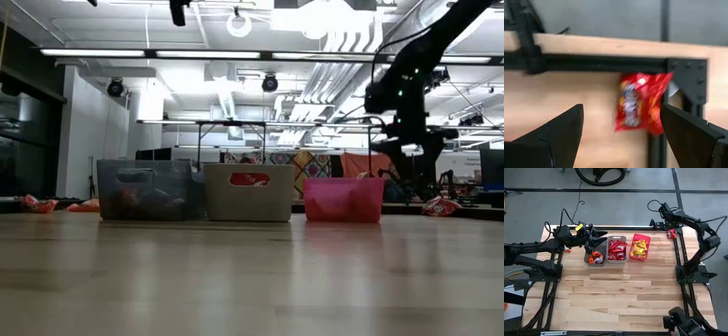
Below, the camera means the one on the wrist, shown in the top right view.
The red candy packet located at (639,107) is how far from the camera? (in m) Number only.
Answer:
0.181
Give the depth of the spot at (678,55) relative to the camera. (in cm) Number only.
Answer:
21.5
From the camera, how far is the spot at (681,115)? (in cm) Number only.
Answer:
8.5
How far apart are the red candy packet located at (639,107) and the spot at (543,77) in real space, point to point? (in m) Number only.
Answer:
0.119
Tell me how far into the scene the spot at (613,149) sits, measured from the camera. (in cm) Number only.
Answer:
20.1
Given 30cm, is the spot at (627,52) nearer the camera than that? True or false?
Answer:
true
